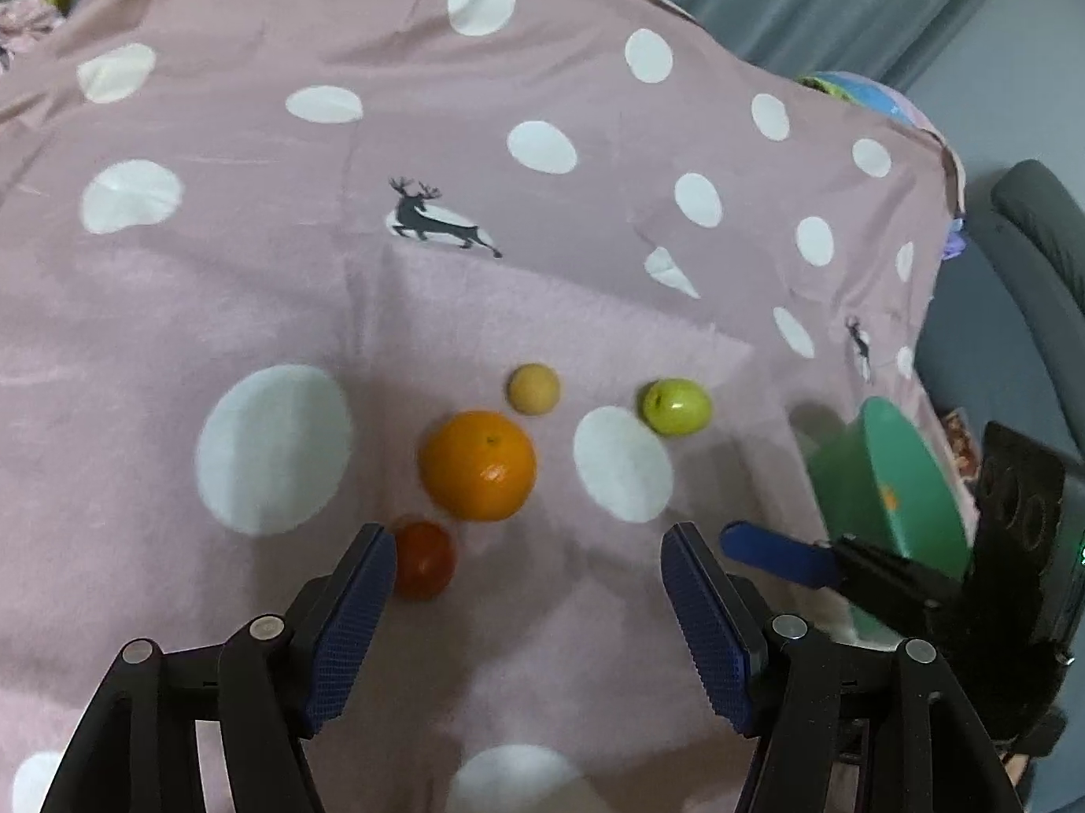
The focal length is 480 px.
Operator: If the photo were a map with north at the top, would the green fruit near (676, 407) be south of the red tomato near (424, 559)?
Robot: no
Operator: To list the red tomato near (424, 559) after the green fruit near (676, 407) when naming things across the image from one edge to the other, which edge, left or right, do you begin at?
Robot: right
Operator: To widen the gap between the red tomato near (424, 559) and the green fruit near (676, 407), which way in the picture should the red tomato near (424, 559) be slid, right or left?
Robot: left
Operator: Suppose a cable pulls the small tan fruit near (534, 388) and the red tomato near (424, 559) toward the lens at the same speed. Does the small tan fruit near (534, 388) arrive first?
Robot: no
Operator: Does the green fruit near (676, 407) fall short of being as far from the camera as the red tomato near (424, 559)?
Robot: no
